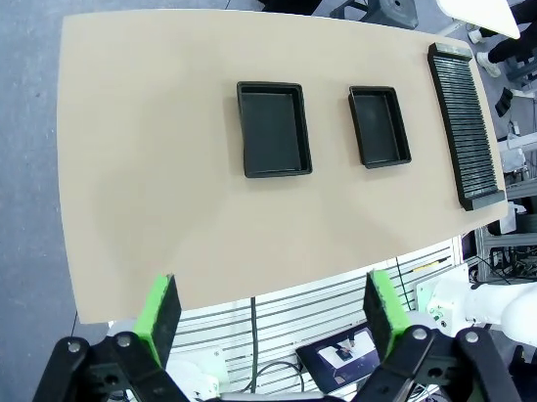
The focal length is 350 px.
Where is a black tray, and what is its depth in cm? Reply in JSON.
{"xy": [276, 150], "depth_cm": 70.3}
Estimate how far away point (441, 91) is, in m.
0.89
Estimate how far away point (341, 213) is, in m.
0.74
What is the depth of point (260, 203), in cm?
67.5
